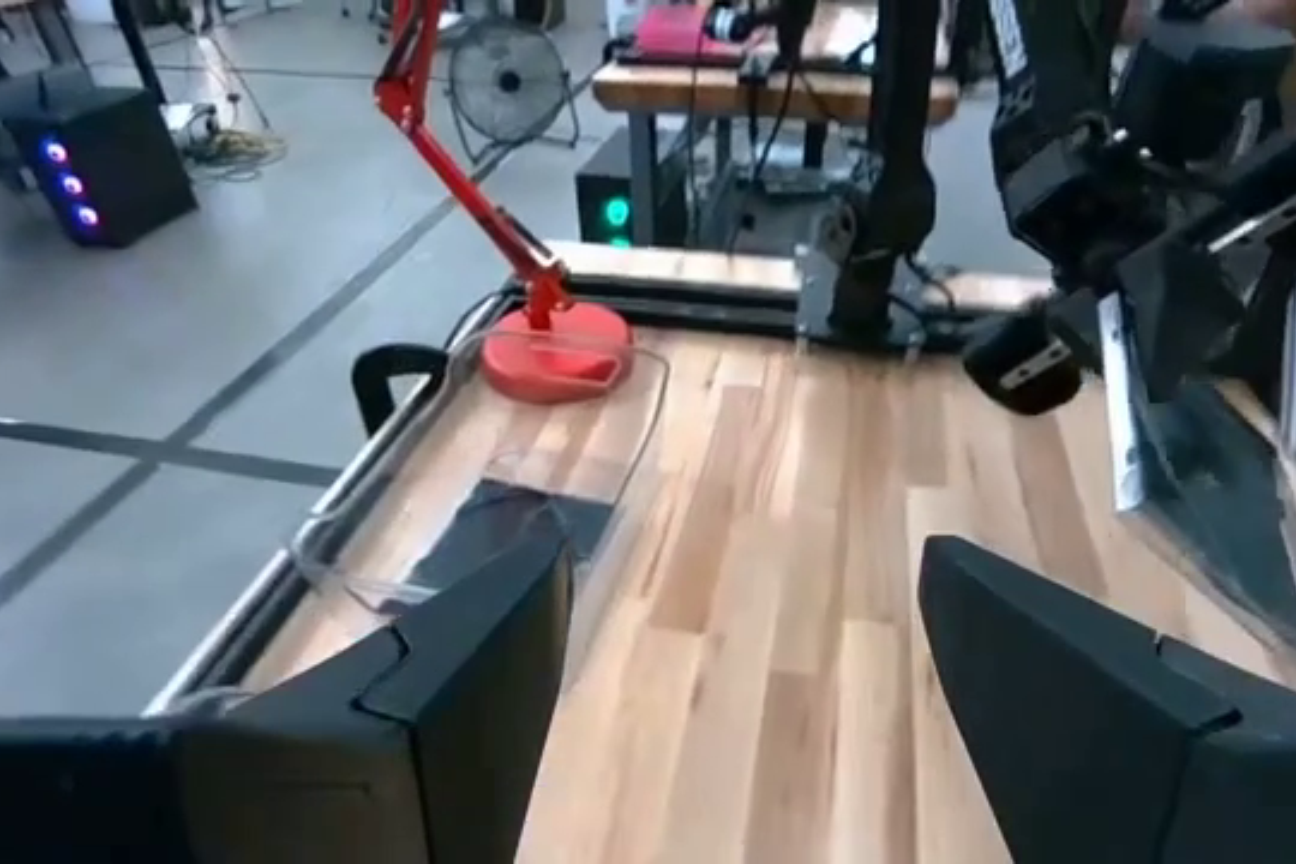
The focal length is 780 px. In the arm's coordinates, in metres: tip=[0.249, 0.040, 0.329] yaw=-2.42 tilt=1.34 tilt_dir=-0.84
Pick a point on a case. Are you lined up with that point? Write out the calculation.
Case: at (1218, 481)
Spot straight below the gripper: below the picture
Gap right in the picture ≈ 0.201 m
Gap up in the picture ≈ 0.174 m
Picture right, in the arm's axes = (cos(yaw), sin(yaw)) = (cos(-2.42), sin(-2.42)) = (-0.751, -0.661)
Picture up, in the arm's axes = (-sin(yaw), cos(yaw)) = (0.661, -0.751)
Move = gap right · picture right + gap up · picture up = 0.201 · (-0.751, -0.661) + 0.174 · (0.661, -0.751) = (-0.036, -0.264) m
New position = tip + move = (0.249, 0.040) + (-0.036, -0.264) = (0.213, -0.224) m
Length of the move = √((-0.036)² + (-0.264)²) = 0.266 m
Lined up (within 0.02 m)? 0.266 ≥ 0.02, so no
